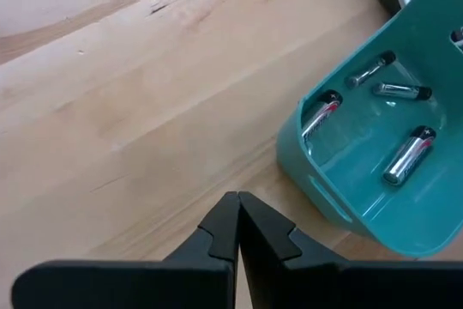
Next: overall length of the small cylindrical battery @ (412,151). In cm, please. Tell me briefly.
Approximately 5.3 centimetres.
